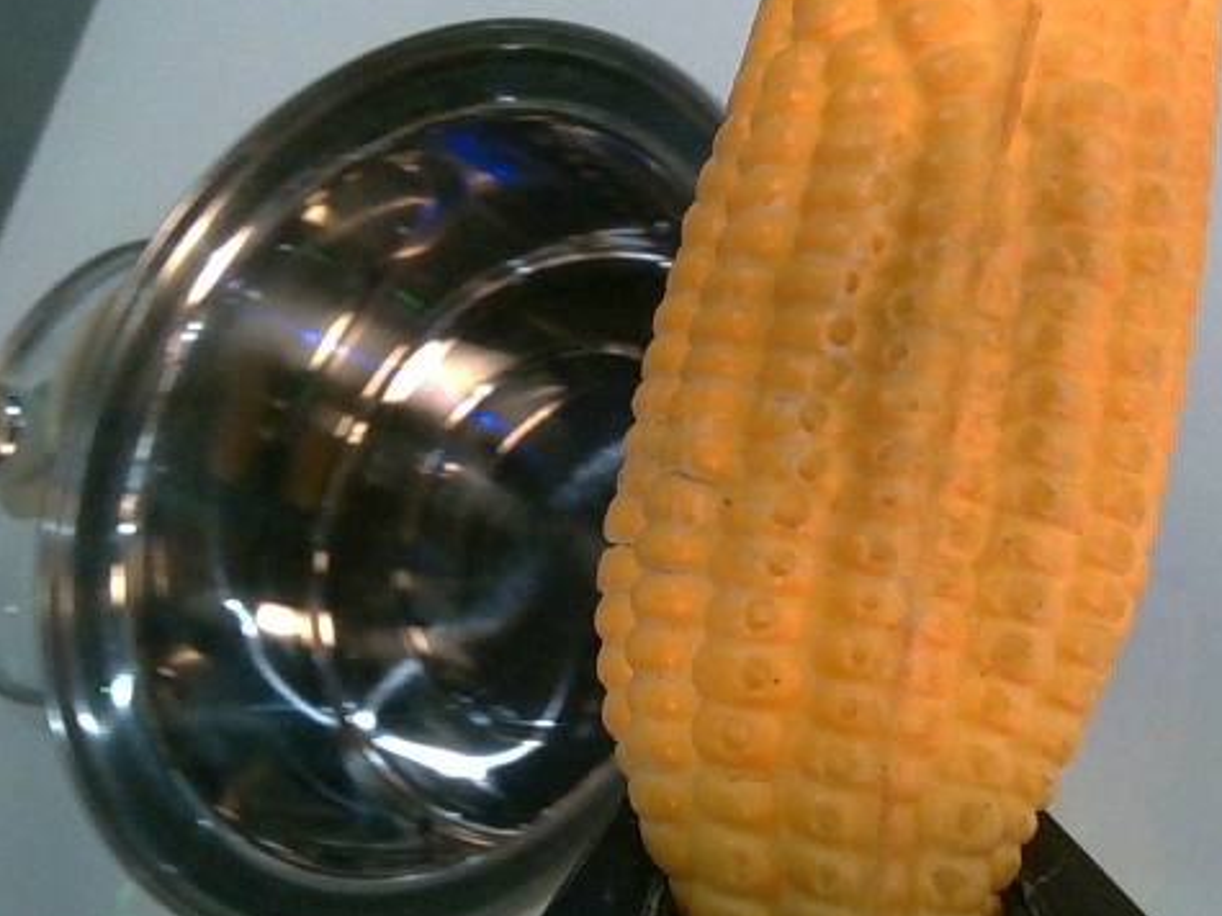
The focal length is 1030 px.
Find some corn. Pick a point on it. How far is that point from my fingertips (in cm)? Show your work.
Where the fingertips would meet: pixel (814, 777), depth ≈ 10.0 cm
Corn: pixel (883, 510), depth ≈ 7.5 cm
Ahead = object depth − fingertip depth = 7.5 − 10.0 = -2.5 cm
Right of the fingertips ≈ 0.3 cm
Down from the fingertips ≈ -2.5 cm
Total distance = √(ahead² + right² + down²) = √((-2.5)² + 0.3² + (-2.5)²) = 3.5 cm
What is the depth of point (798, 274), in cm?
8.1
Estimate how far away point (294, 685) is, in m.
0.334
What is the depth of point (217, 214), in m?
0.304
